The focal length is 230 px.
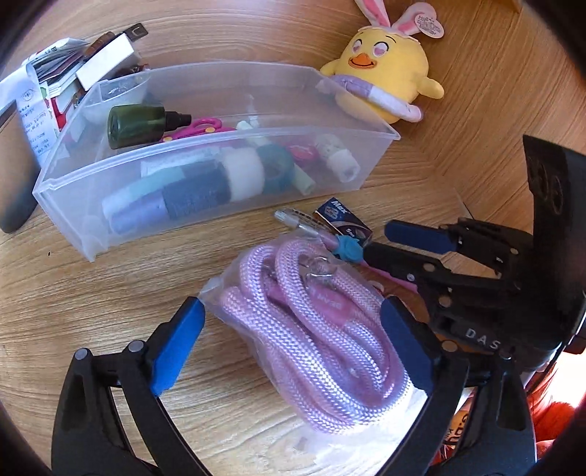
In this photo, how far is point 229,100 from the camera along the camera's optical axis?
0.222 metres

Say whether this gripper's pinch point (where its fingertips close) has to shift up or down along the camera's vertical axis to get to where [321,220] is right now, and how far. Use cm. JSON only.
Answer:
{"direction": "up", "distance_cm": 4.8}

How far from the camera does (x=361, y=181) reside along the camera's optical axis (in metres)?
0.207

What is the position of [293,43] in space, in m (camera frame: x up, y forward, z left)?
(0.314, 0.264, -0.001)

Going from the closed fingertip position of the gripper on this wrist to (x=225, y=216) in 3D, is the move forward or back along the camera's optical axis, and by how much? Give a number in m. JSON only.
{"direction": "forward", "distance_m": 0.034}

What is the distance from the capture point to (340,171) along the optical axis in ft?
0.579

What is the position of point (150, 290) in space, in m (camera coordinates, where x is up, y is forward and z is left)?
(-0.035, 0.121, 0.091)

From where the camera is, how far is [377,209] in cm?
21.2

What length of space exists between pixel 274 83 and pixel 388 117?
16.8 centimetres

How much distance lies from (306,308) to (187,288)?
7.8 centimetres

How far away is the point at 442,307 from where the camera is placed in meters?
0.084

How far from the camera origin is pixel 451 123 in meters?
0.261

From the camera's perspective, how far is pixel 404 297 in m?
0.163

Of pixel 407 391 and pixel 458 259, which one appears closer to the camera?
pixel 407 391

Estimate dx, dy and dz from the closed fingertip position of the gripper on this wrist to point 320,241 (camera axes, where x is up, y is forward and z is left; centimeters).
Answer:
(3.1, 2.3, -2.0)

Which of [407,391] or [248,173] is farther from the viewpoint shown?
[248,173]

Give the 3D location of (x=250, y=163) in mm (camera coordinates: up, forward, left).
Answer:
(44, 127, 25)

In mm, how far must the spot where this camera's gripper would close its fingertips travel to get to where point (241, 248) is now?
51

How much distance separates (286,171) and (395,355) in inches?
5.21

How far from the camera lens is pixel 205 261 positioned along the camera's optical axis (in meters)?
0.143

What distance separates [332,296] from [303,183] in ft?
0.304

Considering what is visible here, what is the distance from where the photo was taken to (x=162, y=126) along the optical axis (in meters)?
0.170

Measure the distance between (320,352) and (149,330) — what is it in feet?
0.330

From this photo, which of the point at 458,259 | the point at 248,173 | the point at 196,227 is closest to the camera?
the point at 248,173

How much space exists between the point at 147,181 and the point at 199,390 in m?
0.119

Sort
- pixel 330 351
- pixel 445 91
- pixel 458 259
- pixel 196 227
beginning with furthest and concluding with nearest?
pixel 445 91
pixel 458 259
pixel 196 227
pixel 330 351
